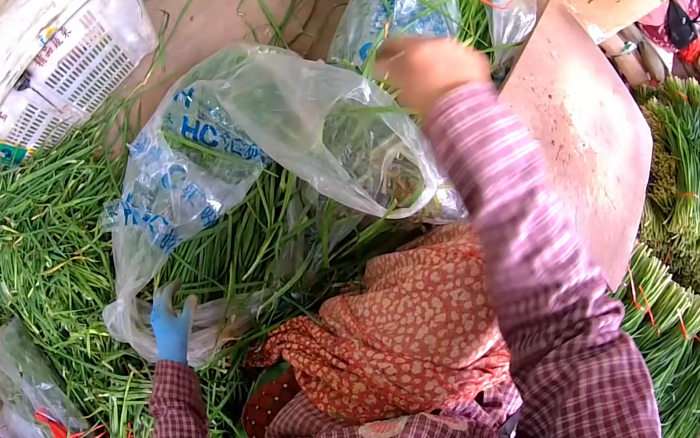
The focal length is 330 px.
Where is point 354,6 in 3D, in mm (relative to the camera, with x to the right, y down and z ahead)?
(8, -393, 507)

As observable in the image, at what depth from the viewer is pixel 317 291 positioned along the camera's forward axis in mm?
634

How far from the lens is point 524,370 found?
280 millimetres

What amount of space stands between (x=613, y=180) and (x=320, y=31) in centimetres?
75.8

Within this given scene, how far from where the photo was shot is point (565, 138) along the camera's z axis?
412 millimetres

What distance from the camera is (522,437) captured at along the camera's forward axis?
23.5cm

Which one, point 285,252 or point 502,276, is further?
point 285,252

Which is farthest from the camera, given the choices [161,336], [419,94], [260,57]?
[260,57]

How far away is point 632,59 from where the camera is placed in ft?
2.725

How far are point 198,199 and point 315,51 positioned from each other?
0.487m

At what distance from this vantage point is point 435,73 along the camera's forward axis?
236 millimetres

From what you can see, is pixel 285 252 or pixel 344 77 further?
pixel 285 252

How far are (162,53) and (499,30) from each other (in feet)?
2.627

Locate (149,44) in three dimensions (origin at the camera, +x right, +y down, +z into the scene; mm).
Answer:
(-508, -442, 616)

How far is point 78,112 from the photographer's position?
0.553m

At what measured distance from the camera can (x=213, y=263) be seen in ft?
1.936

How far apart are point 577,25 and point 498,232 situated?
572mm

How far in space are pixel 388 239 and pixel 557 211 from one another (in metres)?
0.414

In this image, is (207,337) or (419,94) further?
(207,337)

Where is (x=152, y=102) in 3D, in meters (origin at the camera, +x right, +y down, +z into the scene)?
(-0.500, -0.294, 0.673)

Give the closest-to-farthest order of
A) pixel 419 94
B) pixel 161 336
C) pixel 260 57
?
pixel 419 94, pixel 161 336, pixel 260 57

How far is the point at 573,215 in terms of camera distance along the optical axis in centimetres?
40.9

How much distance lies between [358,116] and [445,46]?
0.240 metres
